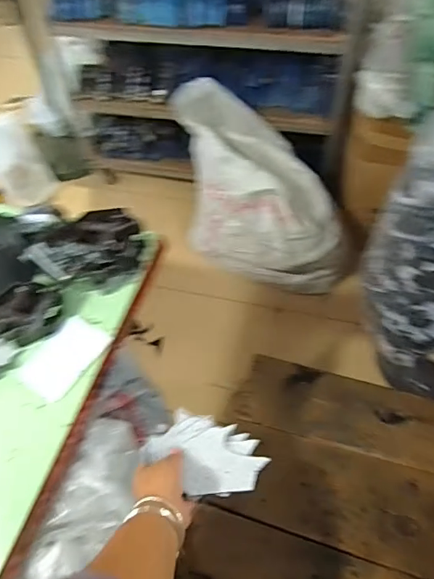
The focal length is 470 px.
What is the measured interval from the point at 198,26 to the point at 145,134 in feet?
2.152

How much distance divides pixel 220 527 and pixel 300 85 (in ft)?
4.908

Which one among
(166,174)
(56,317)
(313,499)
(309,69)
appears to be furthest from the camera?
(166,174)

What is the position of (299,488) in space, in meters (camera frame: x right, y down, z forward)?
(0.239, 0.575, 1.321)

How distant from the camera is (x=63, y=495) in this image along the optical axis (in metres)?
0.760

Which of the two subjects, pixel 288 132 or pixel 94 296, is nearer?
pixel 94 296

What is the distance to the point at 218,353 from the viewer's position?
1.770 meters

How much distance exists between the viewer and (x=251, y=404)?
142.0cm

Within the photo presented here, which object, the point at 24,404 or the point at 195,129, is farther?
the point at 195,129

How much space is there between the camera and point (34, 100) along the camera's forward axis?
2.575 m

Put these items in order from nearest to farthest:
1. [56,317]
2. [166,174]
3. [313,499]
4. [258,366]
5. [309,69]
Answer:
[56,317] < [313,499] < [258,366] < [309,69] < [166,174]

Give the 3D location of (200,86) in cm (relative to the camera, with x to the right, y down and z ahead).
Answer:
(-5.6, -65.9, 163.4)

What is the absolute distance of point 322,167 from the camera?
71.18 inches

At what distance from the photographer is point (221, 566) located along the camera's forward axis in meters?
1.181

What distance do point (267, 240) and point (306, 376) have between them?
48.4 cm

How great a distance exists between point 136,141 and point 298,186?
2.845 feet

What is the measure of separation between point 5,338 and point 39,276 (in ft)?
0.545

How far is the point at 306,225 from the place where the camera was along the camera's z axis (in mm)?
1579

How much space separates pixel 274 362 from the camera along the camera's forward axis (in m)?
1.496

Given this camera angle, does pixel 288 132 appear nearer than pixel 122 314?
No

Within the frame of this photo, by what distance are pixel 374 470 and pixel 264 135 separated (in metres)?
1.177

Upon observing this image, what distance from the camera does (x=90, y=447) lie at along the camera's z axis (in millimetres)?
807

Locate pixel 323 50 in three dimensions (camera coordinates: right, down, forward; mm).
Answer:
(342, -756, 1617)
